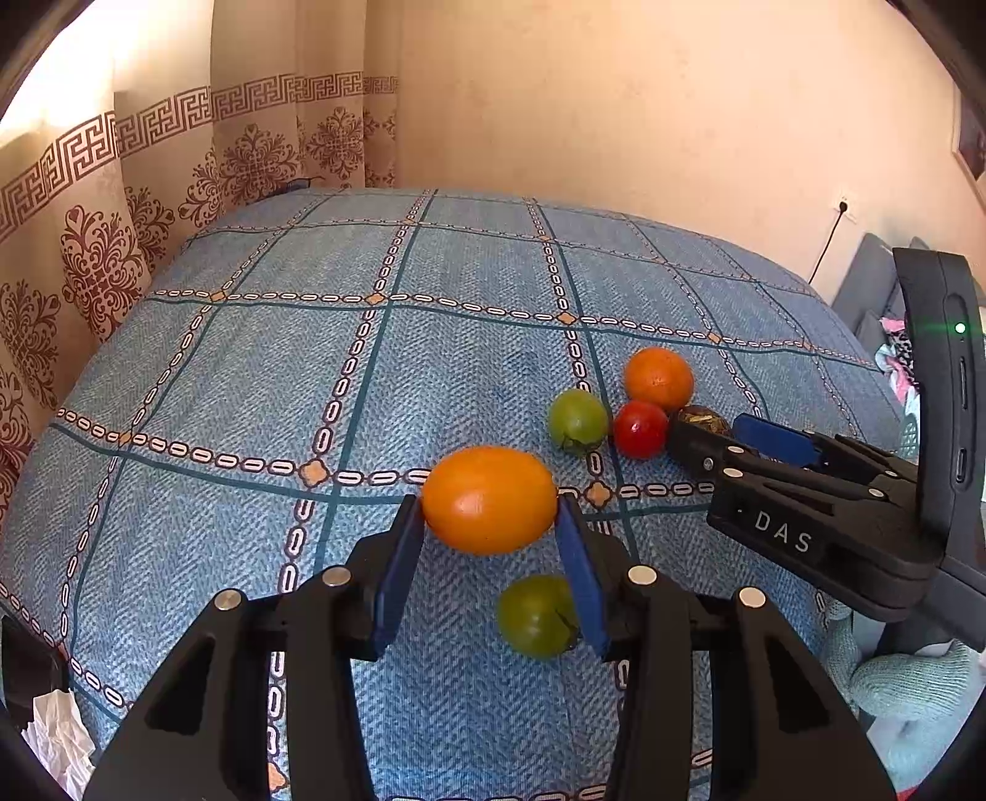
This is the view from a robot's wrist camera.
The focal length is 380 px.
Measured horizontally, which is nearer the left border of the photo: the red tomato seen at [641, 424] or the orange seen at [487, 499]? the orange
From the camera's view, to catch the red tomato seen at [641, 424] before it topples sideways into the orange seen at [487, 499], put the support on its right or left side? left
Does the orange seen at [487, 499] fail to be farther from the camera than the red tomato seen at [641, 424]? yes
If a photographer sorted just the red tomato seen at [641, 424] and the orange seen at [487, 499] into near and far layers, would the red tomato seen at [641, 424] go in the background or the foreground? the background
